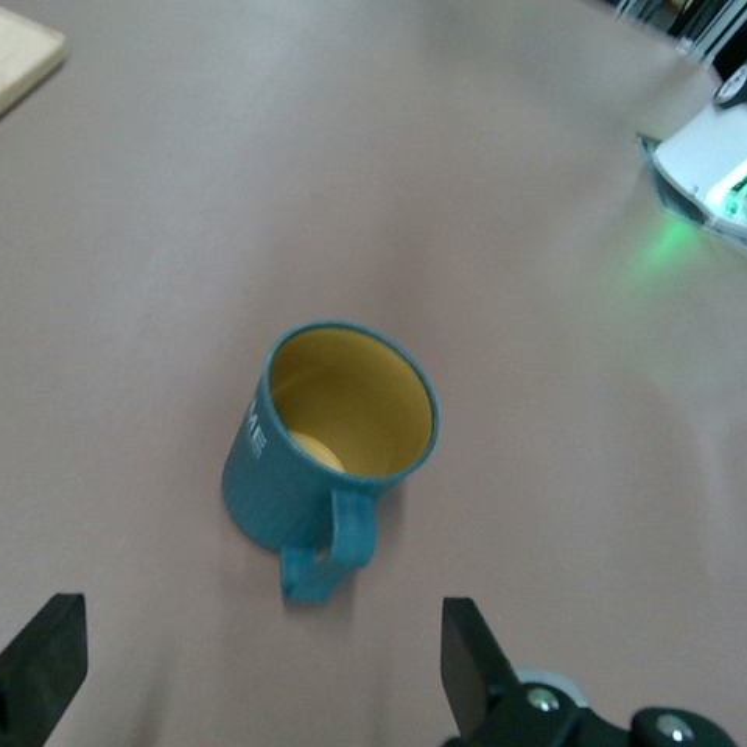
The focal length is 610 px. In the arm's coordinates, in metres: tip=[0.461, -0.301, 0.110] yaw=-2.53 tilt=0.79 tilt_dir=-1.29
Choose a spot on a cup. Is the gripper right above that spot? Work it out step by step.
Cup: pixel (341, 419)
Spot straight below the gripper: (195, 689)
Offset right in the image ≈ 0.059 m
Offset up in the image ≈ 0.124 m
Image right, in the arm's axes = (cos(yaw), sin(yaw)) = (cos(-2.53), sin(-2.53)) = (-0.819, -0.574)
Image up, in the arm's axes = (-sin(yaw), cos(yaw)) = (0.574, -0.819)
Move = offset right * image right + offset up * image up = 0.059 * (-0.819, -0.574) + 0.124 * (0.574, -0.819) = (0.023, -0.135) m
New position = tip + move = (0.461, -0.301) + (0.023, -0.135) = (0.484, -0.436) m
Length of the move = sqrt(0.023^2 + (-0.135)^2) = 0.137 m
Lined up (within 0.02 m)? 0.137 >= 0.02, so no
